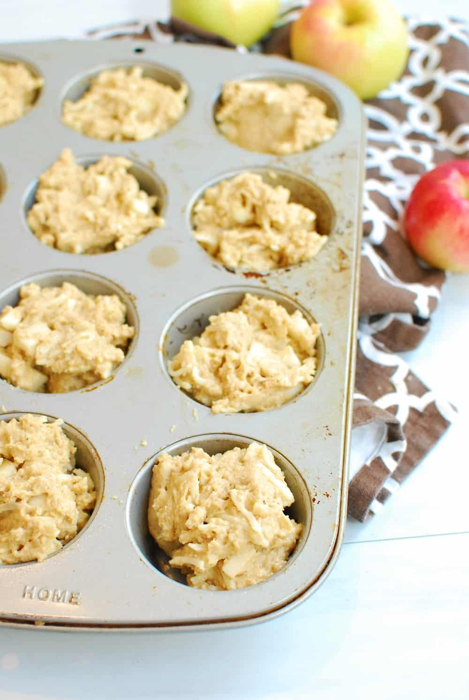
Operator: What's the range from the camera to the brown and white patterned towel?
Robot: It's roughly 49.0 cm from the lens.
